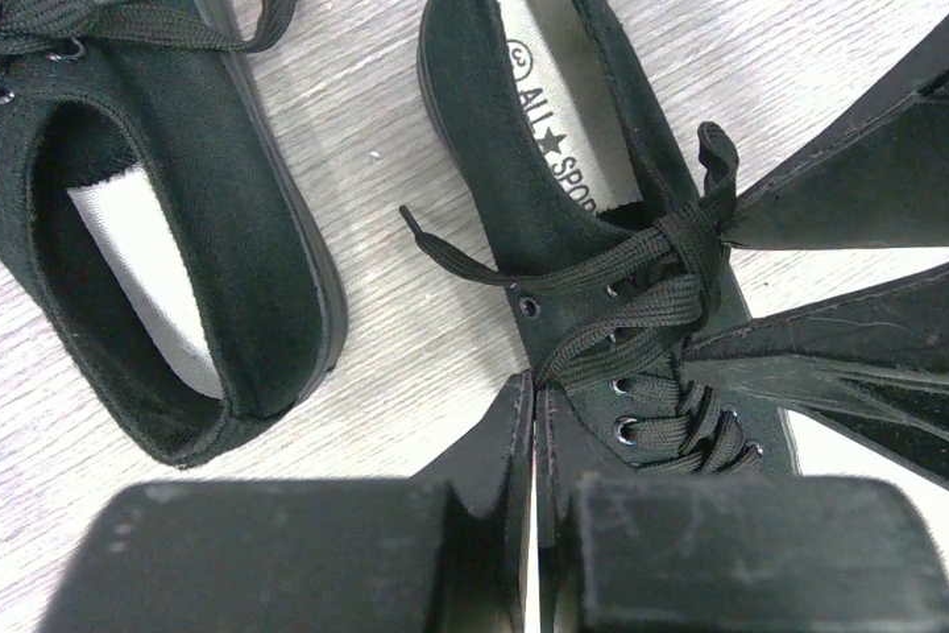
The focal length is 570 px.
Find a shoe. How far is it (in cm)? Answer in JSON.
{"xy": [601, 223], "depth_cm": 15.0}
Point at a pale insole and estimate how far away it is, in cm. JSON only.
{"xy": [559, 73], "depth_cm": 18.6}
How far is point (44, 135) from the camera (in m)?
0.13
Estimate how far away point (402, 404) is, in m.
0.21
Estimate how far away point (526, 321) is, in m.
0.18
